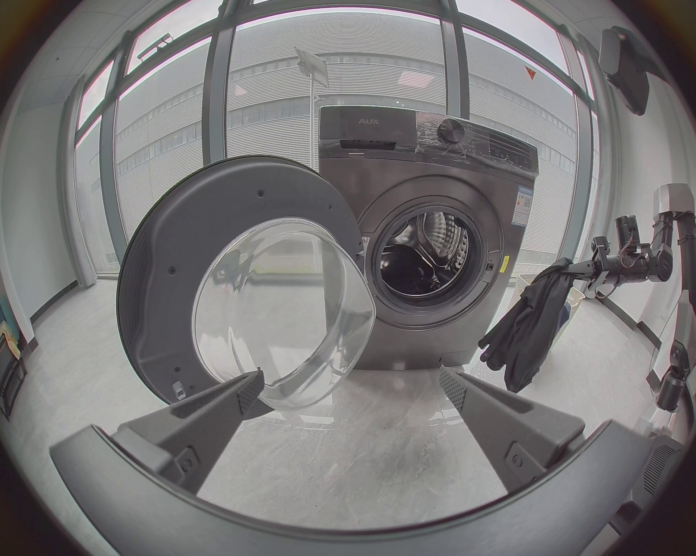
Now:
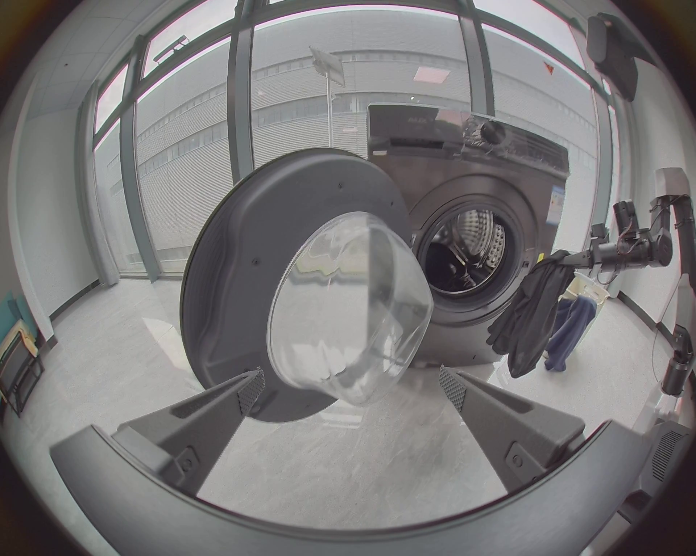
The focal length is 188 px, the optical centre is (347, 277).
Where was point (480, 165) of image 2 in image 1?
[437, 166]
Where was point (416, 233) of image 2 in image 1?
[369, 235]
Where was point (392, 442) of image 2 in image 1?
[354, 445]
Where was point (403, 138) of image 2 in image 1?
[354, 139]
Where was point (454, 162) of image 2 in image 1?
[408, 163]
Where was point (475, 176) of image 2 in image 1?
[432, 176]
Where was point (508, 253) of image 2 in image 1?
[471, 255]
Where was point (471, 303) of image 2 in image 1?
[436, 306]
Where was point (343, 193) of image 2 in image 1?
[265, 199]
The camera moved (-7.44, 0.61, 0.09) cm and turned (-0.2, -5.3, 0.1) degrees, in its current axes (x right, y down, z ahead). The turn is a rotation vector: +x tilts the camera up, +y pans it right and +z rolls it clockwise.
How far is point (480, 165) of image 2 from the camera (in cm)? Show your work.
Same point in image 1: (437, 166)
Lens distortion: too large to triangulate
Depth ≈ 33.9 cm
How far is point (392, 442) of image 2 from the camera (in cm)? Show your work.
Same point in image 1: (354, 445)
Lens distortion: too large to triangulate
Depth ≈ 44.2 cm
